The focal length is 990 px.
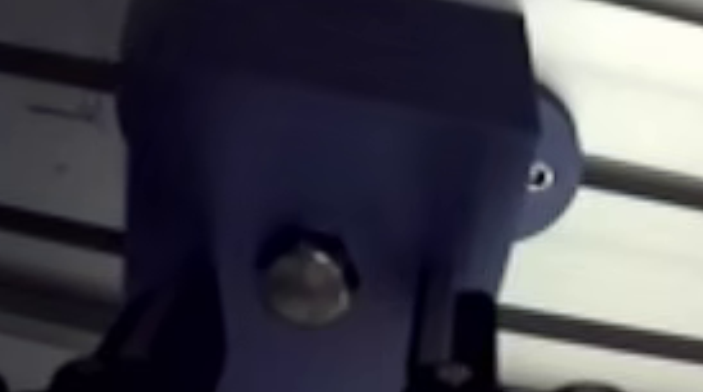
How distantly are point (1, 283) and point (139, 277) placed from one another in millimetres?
122

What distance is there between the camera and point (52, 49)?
0.257m

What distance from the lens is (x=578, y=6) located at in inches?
9.00

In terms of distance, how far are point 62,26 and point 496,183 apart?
0.436ft

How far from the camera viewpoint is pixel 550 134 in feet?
0.770

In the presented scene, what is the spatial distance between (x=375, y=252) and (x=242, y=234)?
2.5 centimetres

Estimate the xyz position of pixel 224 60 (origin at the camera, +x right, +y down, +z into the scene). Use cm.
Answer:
(-2.3, -2.4, 17.5)

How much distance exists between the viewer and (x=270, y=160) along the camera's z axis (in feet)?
0.571

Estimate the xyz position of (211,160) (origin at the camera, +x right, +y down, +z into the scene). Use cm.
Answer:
(-2.5, -0.6, 17.4)

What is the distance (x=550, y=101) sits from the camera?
9.16 inches

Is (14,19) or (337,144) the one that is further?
(14,19)

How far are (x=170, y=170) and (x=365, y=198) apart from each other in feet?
0.117

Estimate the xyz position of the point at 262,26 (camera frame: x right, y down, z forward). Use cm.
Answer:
(-1.8, -3.3, 19.3)

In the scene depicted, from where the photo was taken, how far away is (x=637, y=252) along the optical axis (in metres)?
0.257

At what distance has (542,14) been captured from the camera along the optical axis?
23.1cm

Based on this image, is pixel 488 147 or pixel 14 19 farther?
pixel 14 19

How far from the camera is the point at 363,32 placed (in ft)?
0.656

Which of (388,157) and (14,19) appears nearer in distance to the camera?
(388,157)

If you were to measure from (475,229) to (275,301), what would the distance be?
0.132 feet

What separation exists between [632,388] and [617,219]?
0.198 feet

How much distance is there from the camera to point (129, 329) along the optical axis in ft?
0.523
